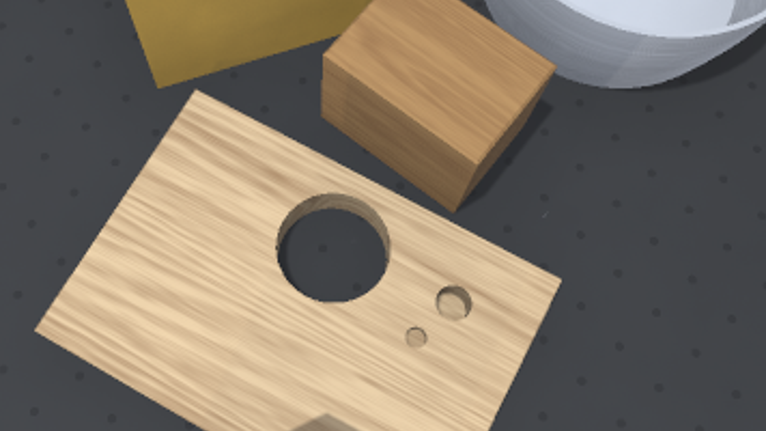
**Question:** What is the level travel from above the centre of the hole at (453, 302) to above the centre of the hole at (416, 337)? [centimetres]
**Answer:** ~2.0cm.

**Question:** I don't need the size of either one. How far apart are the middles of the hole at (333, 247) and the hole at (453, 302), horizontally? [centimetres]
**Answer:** ~5.0cm.

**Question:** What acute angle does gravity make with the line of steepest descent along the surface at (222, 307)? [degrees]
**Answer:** ~90 degrees.

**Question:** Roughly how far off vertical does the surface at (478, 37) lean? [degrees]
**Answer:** ~90 degrees.

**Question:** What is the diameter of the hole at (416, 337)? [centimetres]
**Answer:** ~0.8cm.

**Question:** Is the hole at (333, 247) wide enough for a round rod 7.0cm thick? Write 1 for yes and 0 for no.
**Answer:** 0

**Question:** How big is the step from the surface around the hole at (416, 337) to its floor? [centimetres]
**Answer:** ~0.5cm.

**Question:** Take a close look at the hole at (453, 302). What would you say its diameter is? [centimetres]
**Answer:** ~1.4cm.

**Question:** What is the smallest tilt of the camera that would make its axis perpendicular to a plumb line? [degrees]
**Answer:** ~70 degrees.

